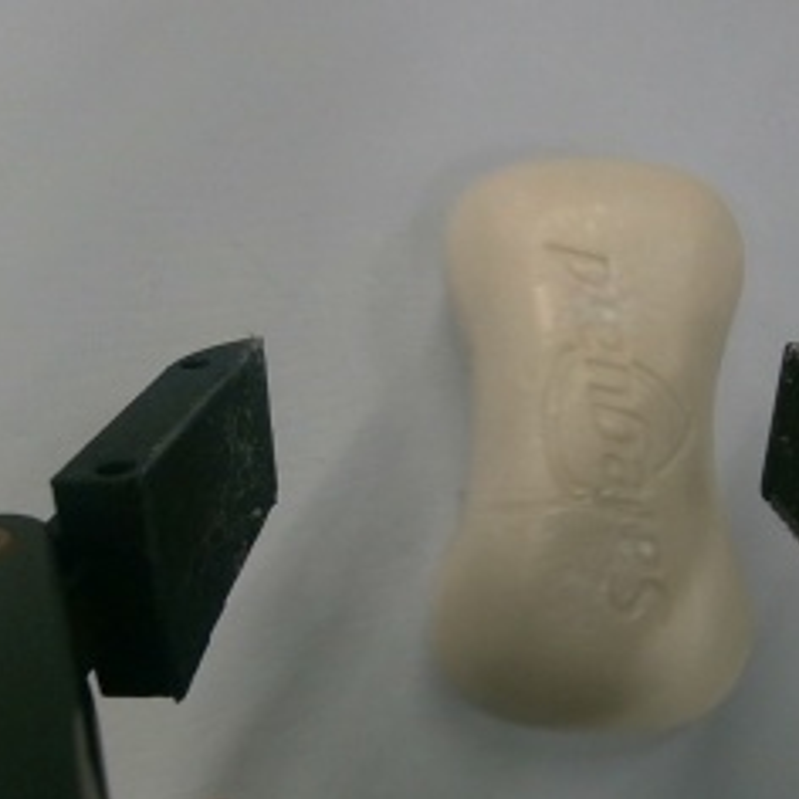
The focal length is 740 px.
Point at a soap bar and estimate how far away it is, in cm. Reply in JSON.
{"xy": [590, 604], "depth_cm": 10.6}
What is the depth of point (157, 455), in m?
0.075
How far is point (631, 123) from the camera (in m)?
0.150
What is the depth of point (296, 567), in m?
0.136
